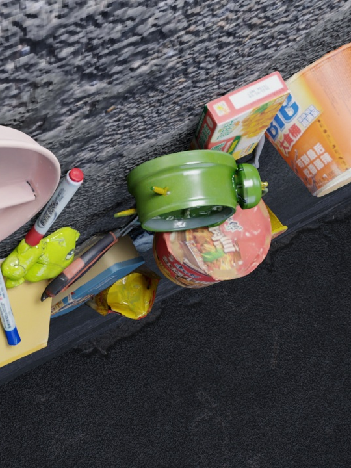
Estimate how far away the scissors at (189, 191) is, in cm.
81.7
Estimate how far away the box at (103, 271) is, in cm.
86.0
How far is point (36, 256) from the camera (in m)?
0.668
